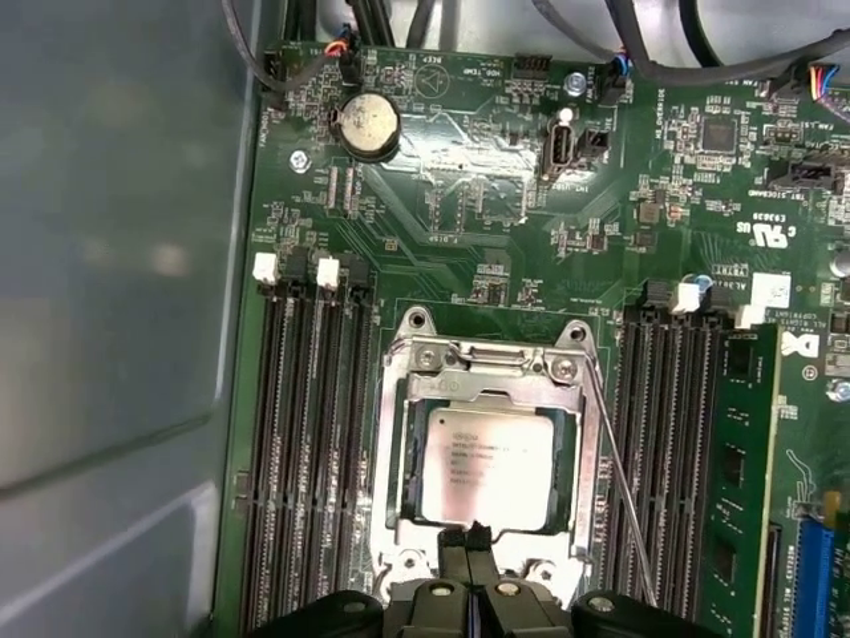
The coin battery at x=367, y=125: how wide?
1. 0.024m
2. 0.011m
1

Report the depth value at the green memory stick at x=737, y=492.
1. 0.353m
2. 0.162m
2

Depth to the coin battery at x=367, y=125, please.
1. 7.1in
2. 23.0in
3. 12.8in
1

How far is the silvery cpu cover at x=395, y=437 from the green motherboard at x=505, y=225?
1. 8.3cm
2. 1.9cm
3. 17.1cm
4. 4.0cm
1

